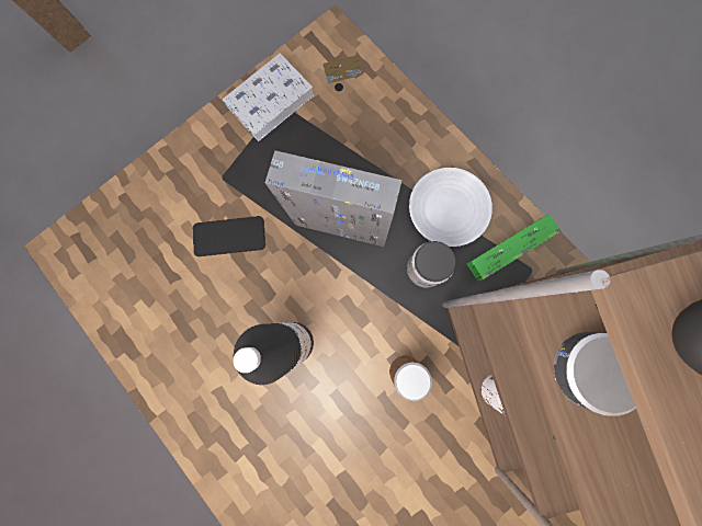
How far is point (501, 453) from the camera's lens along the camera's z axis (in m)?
0.698

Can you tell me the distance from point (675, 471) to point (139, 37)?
2122 millimetres

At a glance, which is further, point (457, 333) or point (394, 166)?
point (394, 166)

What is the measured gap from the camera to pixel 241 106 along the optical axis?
0.811 m

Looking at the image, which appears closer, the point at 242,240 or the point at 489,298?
the point at 489,298

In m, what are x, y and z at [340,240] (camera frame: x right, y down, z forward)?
(-0.023, -0.050, 0.789)

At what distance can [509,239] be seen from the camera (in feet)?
2.426

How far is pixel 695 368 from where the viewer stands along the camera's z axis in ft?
0.753

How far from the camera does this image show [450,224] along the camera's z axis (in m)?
0.782

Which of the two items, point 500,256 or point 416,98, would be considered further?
point 416,98

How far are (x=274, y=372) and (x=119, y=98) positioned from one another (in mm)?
1635

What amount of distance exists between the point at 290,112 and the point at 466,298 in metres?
0.580

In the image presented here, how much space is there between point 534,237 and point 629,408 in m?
0.432

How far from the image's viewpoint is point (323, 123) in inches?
32.81

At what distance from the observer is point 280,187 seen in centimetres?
55.2

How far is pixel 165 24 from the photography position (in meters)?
1.603

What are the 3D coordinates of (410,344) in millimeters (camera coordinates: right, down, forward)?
(125, 171, 751)
